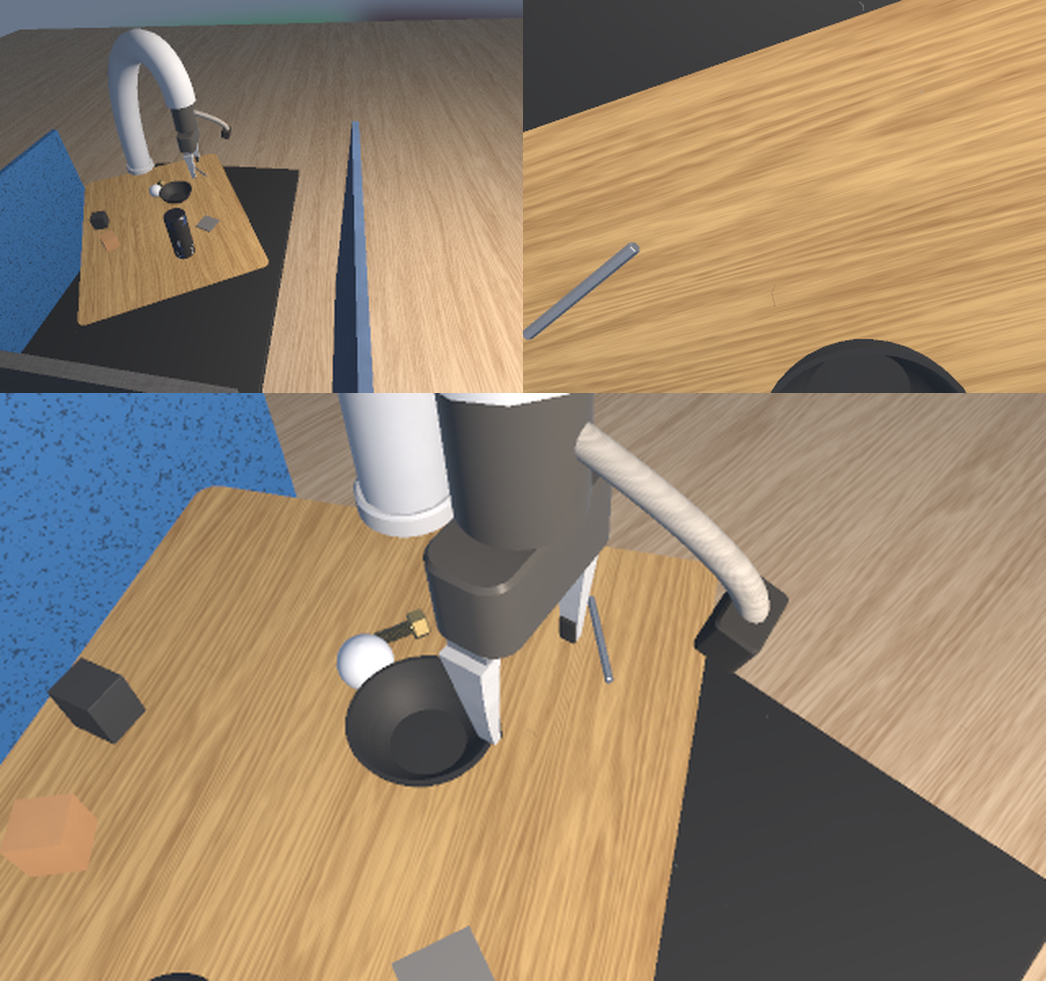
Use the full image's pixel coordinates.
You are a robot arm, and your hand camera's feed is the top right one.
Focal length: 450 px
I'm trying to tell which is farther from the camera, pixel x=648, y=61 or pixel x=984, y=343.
pixel x=984, y=343
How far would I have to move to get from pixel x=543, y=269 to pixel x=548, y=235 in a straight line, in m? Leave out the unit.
0.02
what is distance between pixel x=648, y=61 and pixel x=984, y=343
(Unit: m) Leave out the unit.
0.20
